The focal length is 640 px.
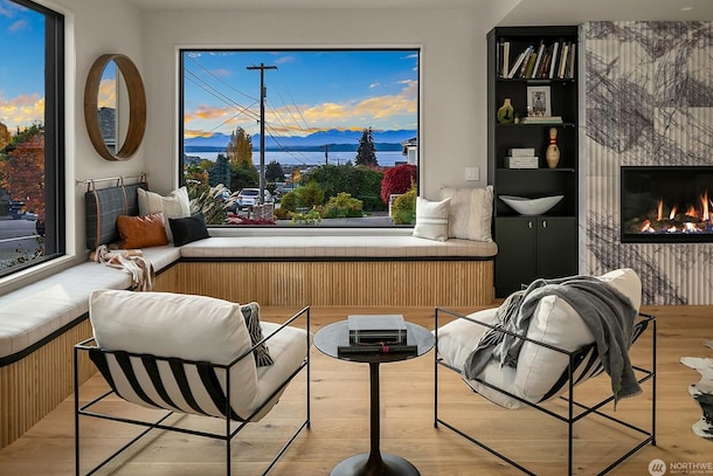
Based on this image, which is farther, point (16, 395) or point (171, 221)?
point (171, 221)

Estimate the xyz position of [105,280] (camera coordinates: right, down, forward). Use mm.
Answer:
(-1557, 261, 3995)

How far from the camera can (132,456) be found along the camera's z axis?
106 inches

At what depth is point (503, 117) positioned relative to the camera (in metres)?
5.66

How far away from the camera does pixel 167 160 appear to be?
19.8 ft

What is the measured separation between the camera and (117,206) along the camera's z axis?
5128 mm

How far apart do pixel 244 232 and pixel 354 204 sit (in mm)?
1097

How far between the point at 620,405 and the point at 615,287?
3.28ft

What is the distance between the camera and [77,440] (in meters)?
2.45

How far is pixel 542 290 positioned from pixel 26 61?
3.56 m

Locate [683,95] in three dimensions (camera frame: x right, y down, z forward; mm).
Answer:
(2735, -1194, 5354)

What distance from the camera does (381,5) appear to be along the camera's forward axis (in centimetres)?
572

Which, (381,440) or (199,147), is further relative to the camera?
(199,147)

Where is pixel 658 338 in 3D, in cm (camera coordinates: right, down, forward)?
(210, 70, 444)

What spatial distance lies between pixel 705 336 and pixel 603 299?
2.60 meters

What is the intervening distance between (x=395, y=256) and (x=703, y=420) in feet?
9.13

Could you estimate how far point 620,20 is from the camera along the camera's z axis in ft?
17.4

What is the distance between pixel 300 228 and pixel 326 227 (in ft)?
0.81

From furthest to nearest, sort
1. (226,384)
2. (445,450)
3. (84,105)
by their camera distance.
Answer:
(84,105) → (445,450) → (226,384)

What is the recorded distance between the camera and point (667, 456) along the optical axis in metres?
2.68

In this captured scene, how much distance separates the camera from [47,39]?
4377 millimetres

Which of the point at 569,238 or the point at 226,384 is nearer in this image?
the point at 226,384

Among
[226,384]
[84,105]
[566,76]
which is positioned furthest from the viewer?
[566,76]
